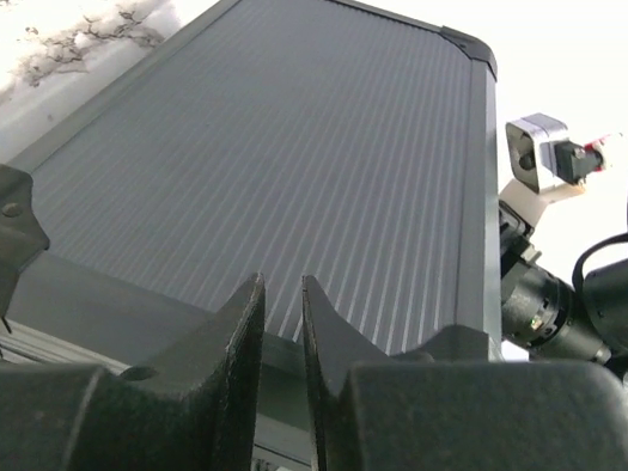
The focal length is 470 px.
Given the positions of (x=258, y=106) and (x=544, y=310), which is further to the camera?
(x=544, y=310)

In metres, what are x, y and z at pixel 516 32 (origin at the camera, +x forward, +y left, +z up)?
(0.679, -0.295, 0.296)

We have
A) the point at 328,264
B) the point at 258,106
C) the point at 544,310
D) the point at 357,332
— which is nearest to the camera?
the point at 357,332

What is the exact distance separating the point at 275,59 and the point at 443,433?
0.971 ft

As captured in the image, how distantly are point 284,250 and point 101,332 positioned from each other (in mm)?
74

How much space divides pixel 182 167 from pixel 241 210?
0.04 meters

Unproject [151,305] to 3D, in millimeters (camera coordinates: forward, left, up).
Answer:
(161, 56, -24)

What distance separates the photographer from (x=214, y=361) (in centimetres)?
8.1

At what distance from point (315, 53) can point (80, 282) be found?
220mm

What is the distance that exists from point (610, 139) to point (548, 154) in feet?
0.11

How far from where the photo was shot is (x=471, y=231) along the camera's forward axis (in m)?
0.22

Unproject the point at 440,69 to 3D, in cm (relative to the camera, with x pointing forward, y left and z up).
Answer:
(32.9, -8.9, 11.7)

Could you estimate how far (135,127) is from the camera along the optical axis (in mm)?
227

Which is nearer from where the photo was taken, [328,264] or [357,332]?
[357,332]

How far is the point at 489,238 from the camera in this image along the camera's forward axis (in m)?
0.22

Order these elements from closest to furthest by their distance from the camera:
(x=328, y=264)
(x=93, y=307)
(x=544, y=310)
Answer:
1. (x=93, y=307)
2. (x=328, y=264)
3. (x=544, y=310)

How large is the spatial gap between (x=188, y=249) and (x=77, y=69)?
19.6 centimetres

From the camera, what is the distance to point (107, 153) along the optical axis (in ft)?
0.69

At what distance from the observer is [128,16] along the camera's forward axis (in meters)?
0.34

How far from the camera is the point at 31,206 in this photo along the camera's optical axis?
182 mm

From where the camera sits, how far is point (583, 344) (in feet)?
1.03

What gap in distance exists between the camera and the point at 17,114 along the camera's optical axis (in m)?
0.26
